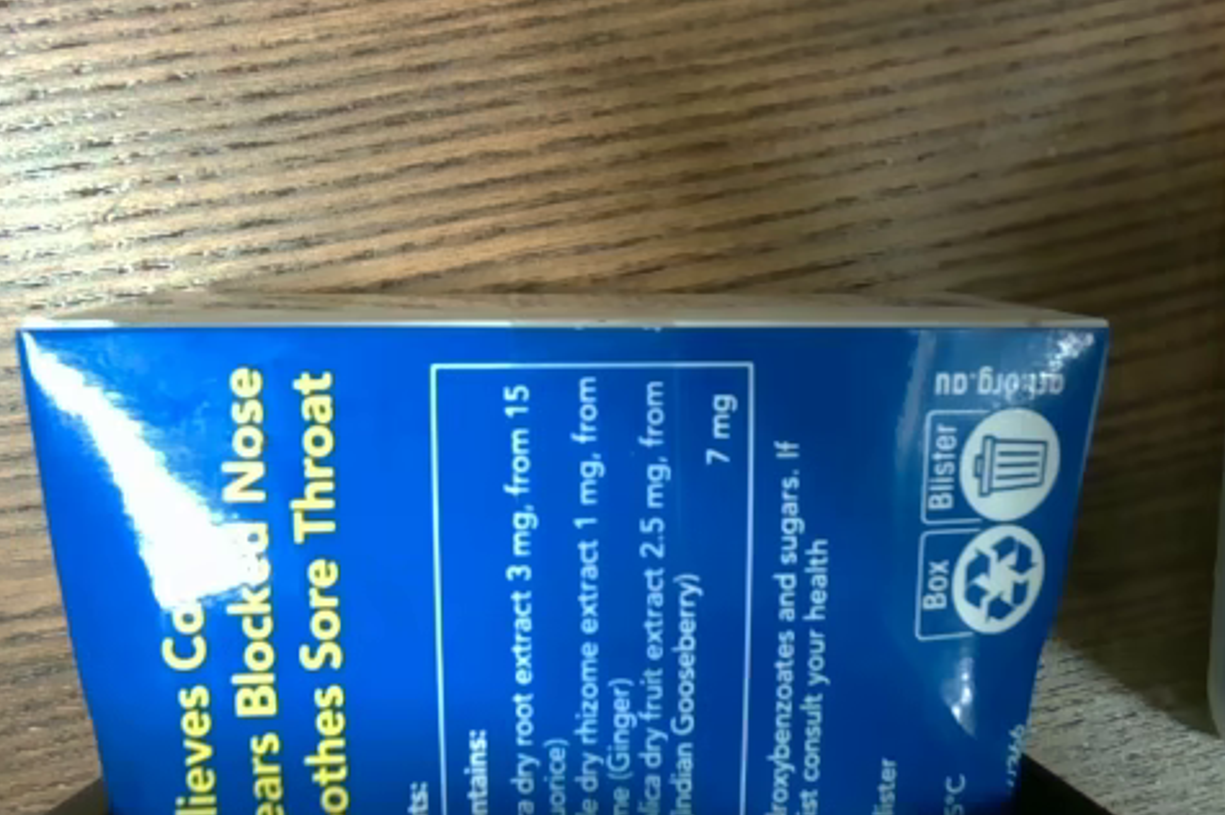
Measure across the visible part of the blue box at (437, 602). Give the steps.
True span ≈ 7.6 cm
Edge pixels: (65, 602), (1056, 602)
Span in the image = 1056 − 65 = 991 px
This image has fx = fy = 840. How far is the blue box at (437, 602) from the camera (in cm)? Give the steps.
Depth = focal length × true span ÷ span in the image = 840 × 7.6 ÷ 991 = 6.4 cm
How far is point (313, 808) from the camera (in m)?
0.064
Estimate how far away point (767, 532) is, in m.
0.064
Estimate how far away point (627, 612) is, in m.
0.063
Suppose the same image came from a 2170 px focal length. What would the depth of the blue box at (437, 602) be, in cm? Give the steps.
Depth = focal length × true span ÷ span in the image = 2170 × 7.6 ÷ 991 = 16.6 cm
